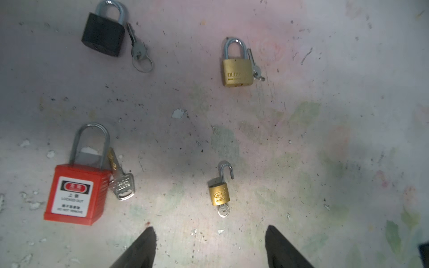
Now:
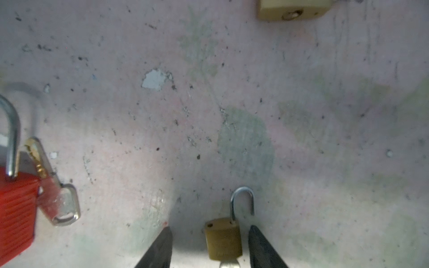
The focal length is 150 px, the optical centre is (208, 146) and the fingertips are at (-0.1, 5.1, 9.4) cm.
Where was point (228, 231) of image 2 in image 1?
[221, 186]
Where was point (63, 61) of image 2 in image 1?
[130, 106]
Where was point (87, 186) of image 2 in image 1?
[140, 173]
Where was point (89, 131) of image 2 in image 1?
[143, 141]
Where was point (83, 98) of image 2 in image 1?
[140, 124]
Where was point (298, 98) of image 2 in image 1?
[246, 119]
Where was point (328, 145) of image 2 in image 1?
[263, 140]
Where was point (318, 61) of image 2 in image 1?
[252, 103]
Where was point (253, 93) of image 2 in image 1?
[226, 118]
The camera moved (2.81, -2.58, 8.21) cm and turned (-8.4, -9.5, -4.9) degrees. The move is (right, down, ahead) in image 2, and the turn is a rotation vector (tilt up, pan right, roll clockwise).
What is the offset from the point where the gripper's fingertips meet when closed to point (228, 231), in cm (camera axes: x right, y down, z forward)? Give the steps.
Match in image 1: (221, 186)
Lens distortion: small
Without the rotation = (221, 186) rotated by (8.4, 9.5, 4.9) degrees = (243, 166)
Disparity in y = 166 - 231 = -65 px
Pixels from centre = 166 - 146 = 20 px
Depth = (focal length · move down - pixels from centre · move ahead) / disparity = (150 · (-2.58) - 20 · 8.21) / (-65) = (-387 - 164.2) / (-65) = -551.2 / (-65) = 8.5 cm
Right of the camera ≈ 1.1 cm
Down from the camera ≈ 4.5 cm
From the fingertips = (right, down, depth) - fingertips = (1.1, 4.5, 8.5) - (-0.1, 5.1, 9.4) = (1.2, -0.6, -0.9) cm
Between the fingers? yes
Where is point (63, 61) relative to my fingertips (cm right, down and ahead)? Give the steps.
Match in image 1: (130, 106)
Lens distortion: small
Without the rotation = (130, 106) rotated by (8.4, 9.5, 4.9) degrees = (161, 79)
Disparity in x = 161 - 63 = 98 px
Pixels from centre = 161 - 208 = -47 px
Depth = (focal length · move right - pixels from centre · move ahead) / disparity = (150 · 2.81 - (-47) · 8.21) / 98 = (421.5 - (-385.87)) / 98 = 807.37 / 98 = 8.2 cm
Right of the camera ≈ -7.9 cm
Down from the camera ≈ -4.4 cm
From the fingertips = (right, down, depth) - fingertips = (-7.9, -4.4, 8.2) - (-0.1, 5.1, 9.4) = (-7.8, -9.5, -1.2) cm
Between the fingers? no
